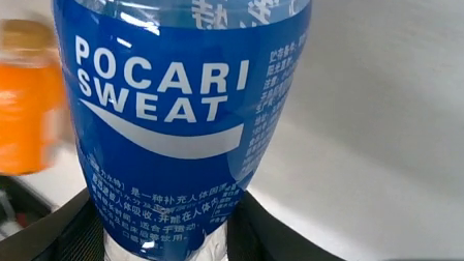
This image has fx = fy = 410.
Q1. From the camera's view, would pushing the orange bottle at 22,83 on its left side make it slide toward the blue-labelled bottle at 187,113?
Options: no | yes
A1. yes

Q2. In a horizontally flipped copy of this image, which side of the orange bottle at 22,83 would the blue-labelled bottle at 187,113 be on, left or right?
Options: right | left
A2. left

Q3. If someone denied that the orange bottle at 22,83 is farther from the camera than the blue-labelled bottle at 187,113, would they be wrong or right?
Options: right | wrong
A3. wrong

